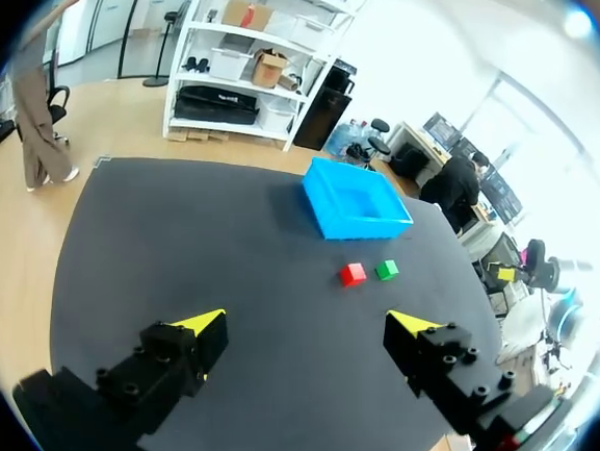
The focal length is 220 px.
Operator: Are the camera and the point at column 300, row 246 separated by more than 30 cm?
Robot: Yes
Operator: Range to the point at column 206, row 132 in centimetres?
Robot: Maybe 157 cm.
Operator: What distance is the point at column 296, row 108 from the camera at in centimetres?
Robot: 178 cm or so.
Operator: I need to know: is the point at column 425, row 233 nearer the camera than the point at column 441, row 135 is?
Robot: Yes
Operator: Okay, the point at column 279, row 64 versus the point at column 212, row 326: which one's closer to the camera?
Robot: That's the point at column 212, row 326.
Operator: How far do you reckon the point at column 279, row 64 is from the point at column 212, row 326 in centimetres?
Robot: It's about 162 cm.
